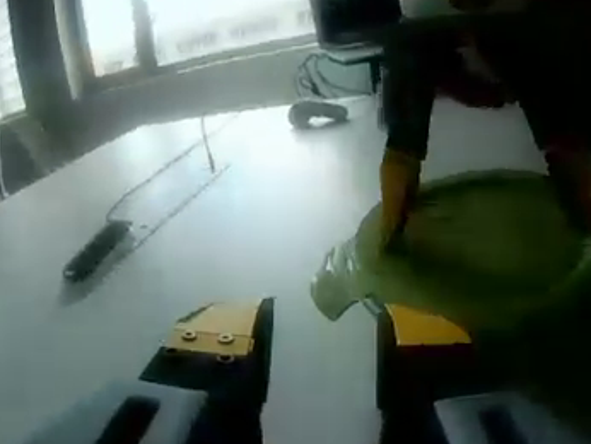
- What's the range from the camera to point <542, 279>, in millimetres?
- 154mm
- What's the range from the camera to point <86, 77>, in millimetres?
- 1858mm
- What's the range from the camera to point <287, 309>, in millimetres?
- 288mm
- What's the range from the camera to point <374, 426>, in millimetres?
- 181mm
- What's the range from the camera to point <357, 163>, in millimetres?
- 535mm
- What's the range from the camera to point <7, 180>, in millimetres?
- 1378mm
